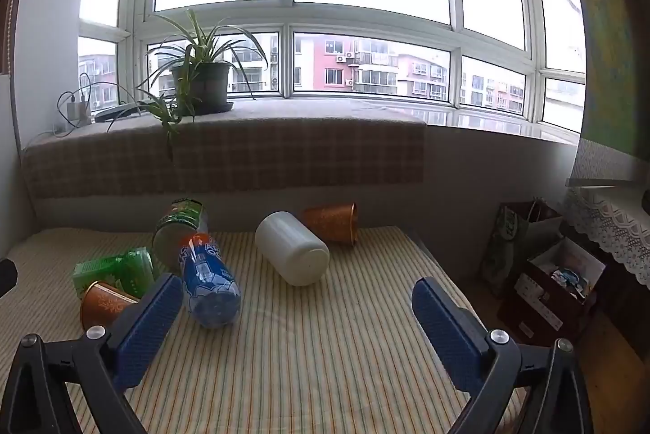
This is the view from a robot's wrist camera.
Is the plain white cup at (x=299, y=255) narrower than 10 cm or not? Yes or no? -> yes
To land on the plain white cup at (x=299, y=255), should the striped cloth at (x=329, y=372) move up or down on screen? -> up
